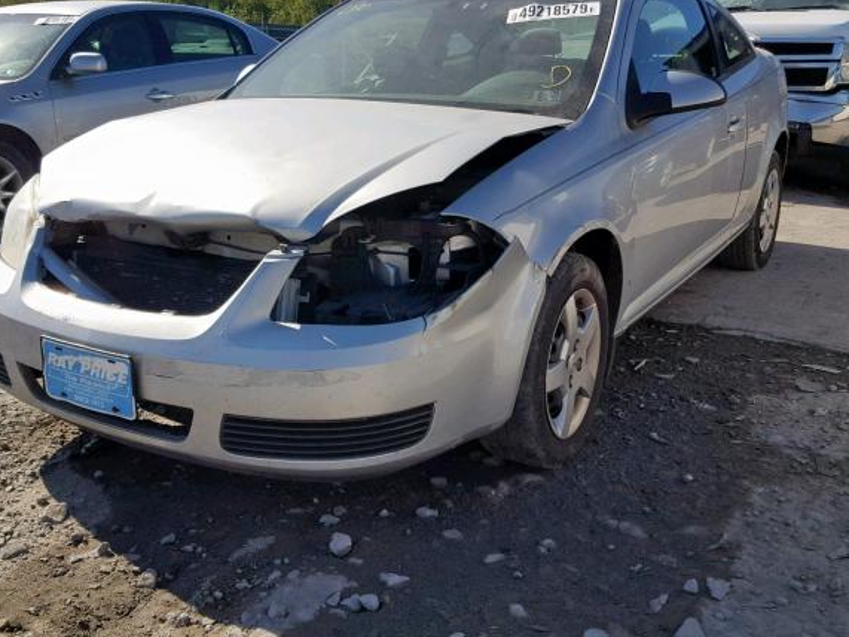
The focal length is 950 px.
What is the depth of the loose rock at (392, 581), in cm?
244.3
